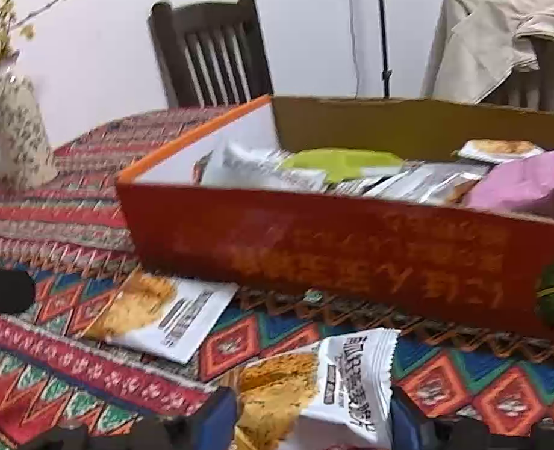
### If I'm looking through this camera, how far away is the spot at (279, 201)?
Approximately 229 millimeters.

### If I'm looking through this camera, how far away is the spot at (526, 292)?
Approximately 189 millimeters.

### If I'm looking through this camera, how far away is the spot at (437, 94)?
Approximately 1099 millimeters.

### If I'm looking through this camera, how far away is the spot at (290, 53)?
Approximately 1407 millimeters.

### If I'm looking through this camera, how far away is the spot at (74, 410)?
Approximately 202 millimeters.

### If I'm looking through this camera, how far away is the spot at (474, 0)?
Approximately 969 millimeters.

